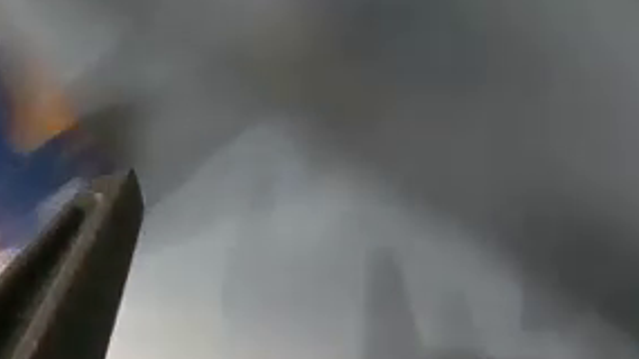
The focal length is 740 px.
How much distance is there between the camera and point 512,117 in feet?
1.12

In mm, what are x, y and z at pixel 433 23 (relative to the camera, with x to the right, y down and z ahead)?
(58, -78, 366)

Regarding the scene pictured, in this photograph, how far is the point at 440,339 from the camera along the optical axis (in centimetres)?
29.5

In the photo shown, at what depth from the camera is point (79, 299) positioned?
101 mm

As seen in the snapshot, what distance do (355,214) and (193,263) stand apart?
72 millimetres

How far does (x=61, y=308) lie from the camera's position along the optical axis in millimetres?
95

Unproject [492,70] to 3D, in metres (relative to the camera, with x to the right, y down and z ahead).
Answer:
(0.084, -0.053, 0.352)

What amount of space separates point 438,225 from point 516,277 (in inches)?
1.59

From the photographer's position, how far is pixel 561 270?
30.6 centimetres

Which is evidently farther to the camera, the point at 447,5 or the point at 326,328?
the point at 447,5

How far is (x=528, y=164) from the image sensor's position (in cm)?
32.9

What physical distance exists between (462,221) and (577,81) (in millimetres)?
95

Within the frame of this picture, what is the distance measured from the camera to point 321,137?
0.34 meters

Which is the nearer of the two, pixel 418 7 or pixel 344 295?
pixel 344 295

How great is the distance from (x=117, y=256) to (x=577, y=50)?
0.973ft

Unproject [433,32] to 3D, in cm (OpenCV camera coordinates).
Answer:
(5.7, -7.3, 36.3)

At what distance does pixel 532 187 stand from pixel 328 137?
9.6cm

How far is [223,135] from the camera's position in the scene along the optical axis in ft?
1.12

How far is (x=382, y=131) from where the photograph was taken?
33.9 cm

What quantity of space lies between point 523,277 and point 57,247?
237 mm

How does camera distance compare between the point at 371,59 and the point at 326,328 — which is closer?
the point at 326,328
